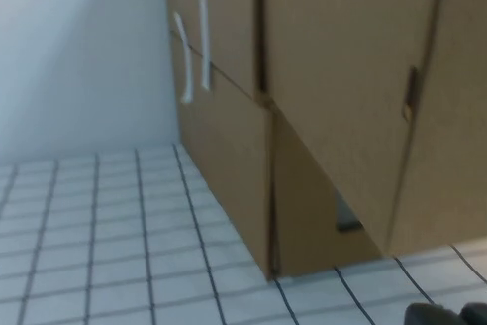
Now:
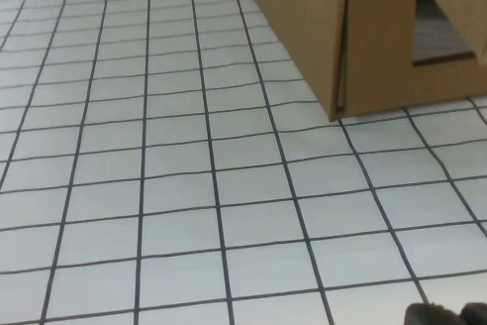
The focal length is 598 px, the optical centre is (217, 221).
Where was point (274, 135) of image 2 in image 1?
[215, 299]
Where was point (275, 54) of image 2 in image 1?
[215, 217]
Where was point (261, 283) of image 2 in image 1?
out of view
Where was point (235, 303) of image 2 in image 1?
out of view
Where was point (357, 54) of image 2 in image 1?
[285, 223]
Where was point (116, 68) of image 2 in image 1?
[62, 237]
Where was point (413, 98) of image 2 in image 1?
[341, 260]
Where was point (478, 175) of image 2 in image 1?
out of view
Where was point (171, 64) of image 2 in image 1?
[116, 231]
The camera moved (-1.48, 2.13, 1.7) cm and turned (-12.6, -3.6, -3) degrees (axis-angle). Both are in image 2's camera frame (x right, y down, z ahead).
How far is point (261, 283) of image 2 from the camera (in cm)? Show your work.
Same point in image 1: out of view, so can't triangulate
Depth: about 31.9 cm
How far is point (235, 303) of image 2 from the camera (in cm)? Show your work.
Same point in image 1: out of view, so can't triangulate
Depth: about 30.9 cm
